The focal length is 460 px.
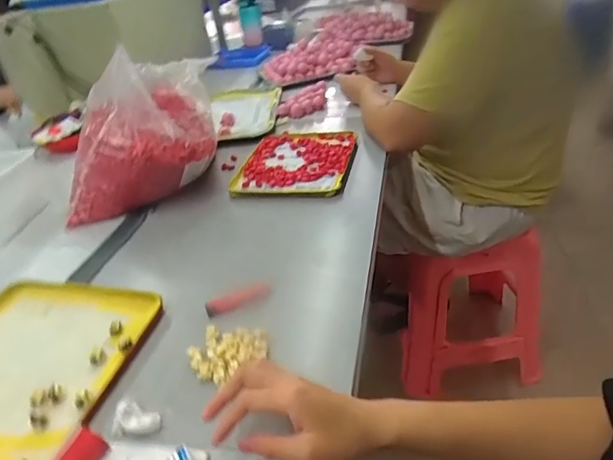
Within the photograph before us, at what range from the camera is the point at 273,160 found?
89.1 cm

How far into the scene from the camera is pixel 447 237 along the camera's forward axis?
0.974 m

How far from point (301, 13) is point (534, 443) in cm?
190.4

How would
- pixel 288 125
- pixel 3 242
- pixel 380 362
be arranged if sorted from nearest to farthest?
pixel 3 242, pixel 288 125, pixel 380 362

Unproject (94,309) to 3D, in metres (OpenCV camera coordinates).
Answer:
(-0.261, 0.098, 0.570)

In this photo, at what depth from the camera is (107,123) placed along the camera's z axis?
705 mm

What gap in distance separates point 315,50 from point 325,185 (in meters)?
0.658

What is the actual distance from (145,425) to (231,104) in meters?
0.975

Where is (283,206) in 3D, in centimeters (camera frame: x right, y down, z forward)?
(-3.9, -3.9, 77.1)

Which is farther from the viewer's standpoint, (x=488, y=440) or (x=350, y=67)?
(x=350, y=67)

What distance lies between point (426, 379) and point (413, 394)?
5.3cm

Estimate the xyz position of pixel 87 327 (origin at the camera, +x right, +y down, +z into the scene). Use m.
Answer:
(-0.261, 0.117, 0.553)

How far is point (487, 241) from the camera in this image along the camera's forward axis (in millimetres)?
984

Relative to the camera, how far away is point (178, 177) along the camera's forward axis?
75.4 cm

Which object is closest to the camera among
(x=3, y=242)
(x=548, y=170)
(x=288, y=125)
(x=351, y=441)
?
(x=351, y=441)

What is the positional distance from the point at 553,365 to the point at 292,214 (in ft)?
3.965

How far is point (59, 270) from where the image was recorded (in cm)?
77.1

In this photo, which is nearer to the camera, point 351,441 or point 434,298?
point 351,441

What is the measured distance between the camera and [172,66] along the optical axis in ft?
2.454

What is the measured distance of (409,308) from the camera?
115.9 centimetres

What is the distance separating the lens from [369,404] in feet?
1.304

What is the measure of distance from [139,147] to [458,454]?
0.591 m

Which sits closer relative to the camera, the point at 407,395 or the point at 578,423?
the point at 578,423
